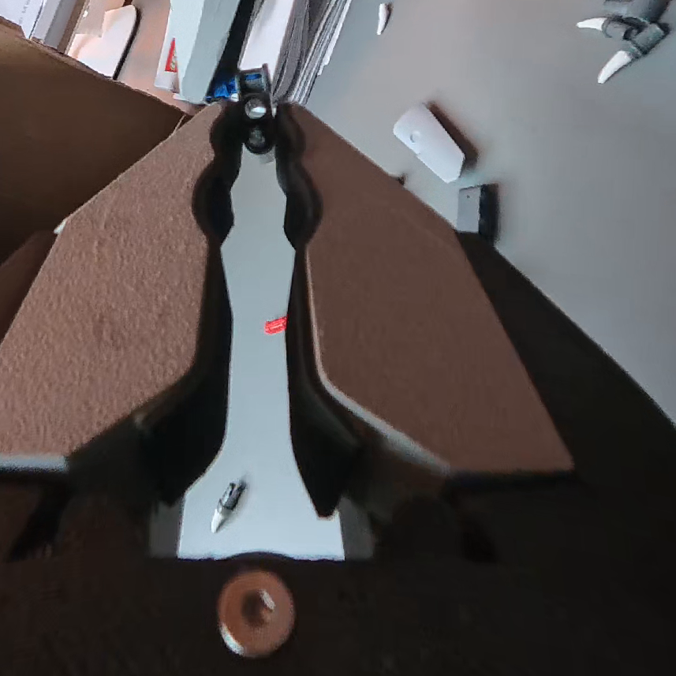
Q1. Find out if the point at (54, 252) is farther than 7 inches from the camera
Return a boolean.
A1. False

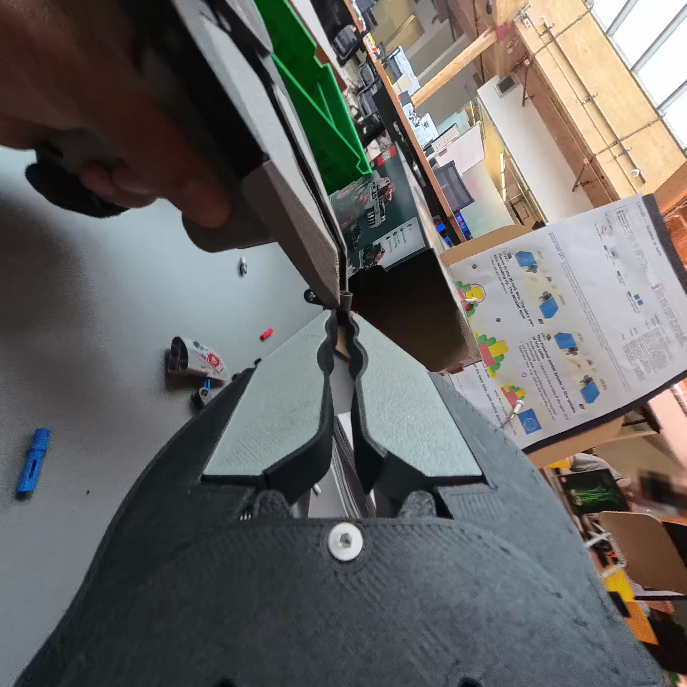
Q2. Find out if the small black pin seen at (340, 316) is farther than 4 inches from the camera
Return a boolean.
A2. True

